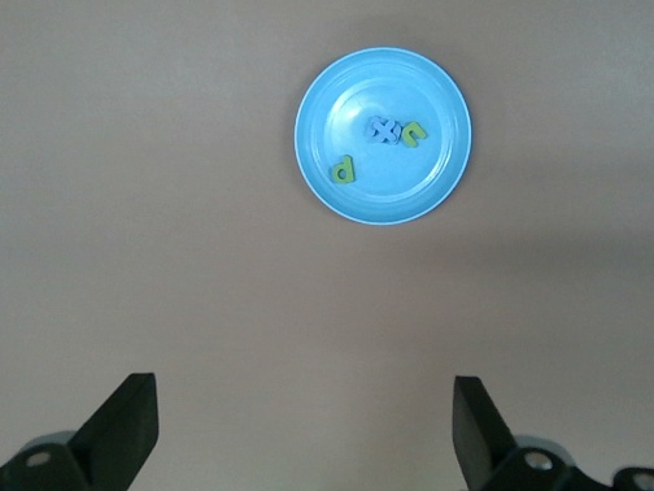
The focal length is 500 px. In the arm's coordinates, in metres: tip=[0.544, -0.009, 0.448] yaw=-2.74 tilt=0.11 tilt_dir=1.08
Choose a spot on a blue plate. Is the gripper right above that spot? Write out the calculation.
Blue plate: pixel (366, 191)
Spot straight below the gripper: (360, 208)
Gap right in the picture ≈ 0.007 m
Gap up in the picture ≈ 0.019 m
Picture right, in the arm's axes = (cos(yaw), sin(yaw)) = (cos(-2.74), sin(-2.74)) = (-0.920, -0.391)
Picture up, in the arm's axes = (-sin(yaw), cos(yaw)) = (0.391, -0.920)
Move = gap right * picture right + gap up * picture up = 0.007 * (-0.920, -0.391) + 0.019 * (0.391, -0.920) = (0.001, -0.020) m
Goal = tip + move = (0.544, -0.009) + (0.001, -0.020) = (0.545, -0.029) m
Length of the move = sqrt(0.001^2 + (-0.020)^2) = 0.02002 m
Lined up (within 0.02 m)? 0.02002 >= 0.02, so no
